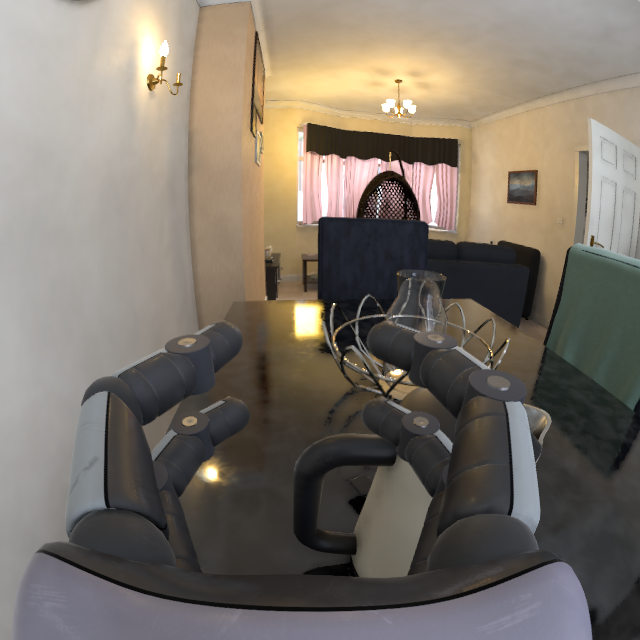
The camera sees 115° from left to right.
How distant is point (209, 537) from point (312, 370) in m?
0.432

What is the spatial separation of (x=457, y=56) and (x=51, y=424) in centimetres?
371.8

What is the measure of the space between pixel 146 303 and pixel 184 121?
1162mm

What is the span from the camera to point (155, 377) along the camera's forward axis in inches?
3.24

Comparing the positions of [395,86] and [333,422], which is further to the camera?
[395,86]

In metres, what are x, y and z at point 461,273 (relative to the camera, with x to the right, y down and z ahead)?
(1.152, -0.379, 2.396)

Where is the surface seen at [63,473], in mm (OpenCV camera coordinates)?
(-708, 424, 602)

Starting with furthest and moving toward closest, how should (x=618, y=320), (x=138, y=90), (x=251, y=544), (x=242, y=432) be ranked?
(x=138, y=90)
(x=618, y=320)
(x=242, y=432)
(x=251, y=544)

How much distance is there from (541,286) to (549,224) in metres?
0.747

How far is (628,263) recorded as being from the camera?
56.7 centimetres

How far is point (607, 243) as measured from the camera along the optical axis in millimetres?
1681

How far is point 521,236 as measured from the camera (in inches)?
135.41

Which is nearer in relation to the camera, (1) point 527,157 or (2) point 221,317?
(2) point 221,317

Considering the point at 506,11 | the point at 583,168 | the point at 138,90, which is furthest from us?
the point at 583,168

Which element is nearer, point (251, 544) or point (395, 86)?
point (251, 544)

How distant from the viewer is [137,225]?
1151 millimetres

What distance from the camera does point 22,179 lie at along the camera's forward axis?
0.467m

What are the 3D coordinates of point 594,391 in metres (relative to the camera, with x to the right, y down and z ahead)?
(0.656, 0.171, 0.547)

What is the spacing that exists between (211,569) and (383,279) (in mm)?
1195

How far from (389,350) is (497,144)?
5002 mm

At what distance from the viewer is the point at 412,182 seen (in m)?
4.870

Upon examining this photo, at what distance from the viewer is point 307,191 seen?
4364 mm

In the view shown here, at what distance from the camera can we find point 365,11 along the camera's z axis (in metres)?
1.562
